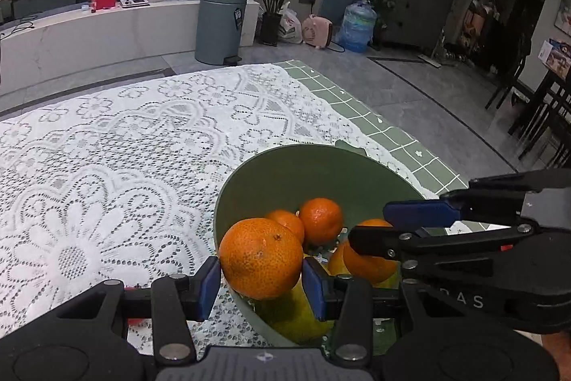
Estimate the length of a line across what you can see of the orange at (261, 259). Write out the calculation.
Real size: about 4.2 cm
Opposite edges: (251, 218), (272, 297)
Apparent size = sqrt((272 - 251)^2 + (297 - 218)^2) = 82 px
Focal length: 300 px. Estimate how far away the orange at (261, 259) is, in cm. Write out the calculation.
Distance = focal length * real size / apparent size = 300 * 4.2 / 82 = 15.4 cm
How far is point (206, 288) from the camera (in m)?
0.113
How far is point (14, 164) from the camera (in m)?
0.295
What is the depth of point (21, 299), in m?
0.192
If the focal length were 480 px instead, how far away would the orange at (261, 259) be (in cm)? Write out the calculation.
Distance = focal length * real size / apparent size = 480 * 4.2 / 82 = 24.6 cm
